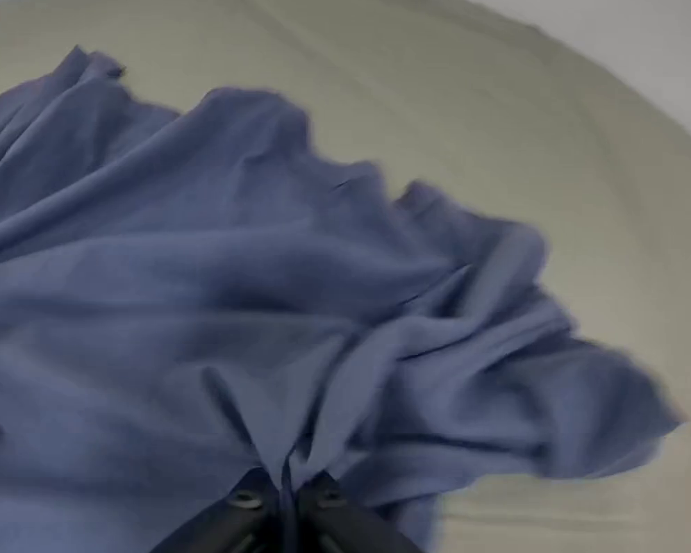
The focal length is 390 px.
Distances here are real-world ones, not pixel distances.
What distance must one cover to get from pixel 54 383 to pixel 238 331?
0.291 ft

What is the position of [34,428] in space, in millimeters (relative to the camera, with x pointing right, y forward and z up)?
(-139, 131, -68)

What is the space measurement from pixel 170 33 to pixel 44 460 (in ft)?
1.398

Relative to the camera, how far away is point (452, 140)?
14.17 inches

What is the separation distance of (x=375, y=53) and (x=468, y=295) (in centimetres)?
38.9

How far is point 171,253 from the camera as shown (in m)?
0.172

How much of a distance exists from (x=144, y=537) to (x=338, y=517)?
0.364 feet

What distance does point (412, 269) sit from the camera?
19.3cm

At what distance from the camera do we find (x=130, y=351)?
0.155 metres

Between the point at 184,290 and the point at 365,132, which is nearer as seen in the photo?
the point at 184,290

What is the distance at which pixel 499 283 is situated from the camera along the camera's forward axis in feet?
0.631

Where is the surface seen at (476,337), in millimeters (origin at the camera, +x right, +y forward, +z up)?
(61, 177, -27)

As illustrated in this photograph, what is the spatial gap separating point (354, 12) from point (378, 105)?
0.346 m

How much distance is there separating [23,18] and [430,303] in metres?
0.613

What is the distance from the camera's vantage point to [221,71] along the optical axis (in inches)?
12.70

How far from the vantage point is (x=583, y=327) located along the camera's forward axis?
267 mm

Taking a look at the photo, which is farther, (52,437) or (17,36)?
(17,36)

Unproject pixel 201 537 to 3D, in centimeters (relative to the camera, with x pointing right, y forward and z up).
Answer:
(-2.8, 6.5, -5.3)

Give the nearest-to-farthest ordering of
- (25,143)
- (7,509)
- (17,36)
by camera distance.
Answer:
(7,509) < (25,143) < (17,36)

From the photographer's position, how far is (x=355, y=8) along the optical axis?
582 millimetres

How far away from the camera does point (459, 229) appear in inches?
8.22

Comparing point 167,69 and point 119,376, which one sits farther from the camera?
point 167,69

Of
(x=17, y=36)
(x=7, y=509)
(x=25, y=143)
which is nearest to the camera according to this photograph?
(x=7, y=509)
